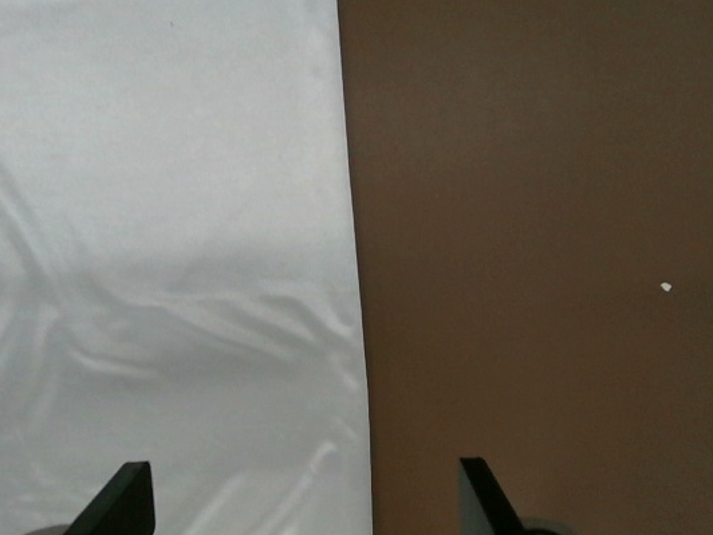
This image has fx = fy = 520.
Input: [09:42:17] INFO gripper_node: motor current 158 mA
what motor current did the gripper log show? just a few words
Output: 158 mA
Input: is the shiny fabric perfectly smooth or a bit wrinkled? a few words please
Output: a bit wrinkled
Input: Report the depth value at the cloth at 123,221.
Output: Roughly 19.1 inches
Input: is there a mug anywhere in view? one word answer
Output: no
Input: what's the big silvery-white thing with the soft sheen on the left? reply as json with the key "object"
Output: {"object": "cloth"}
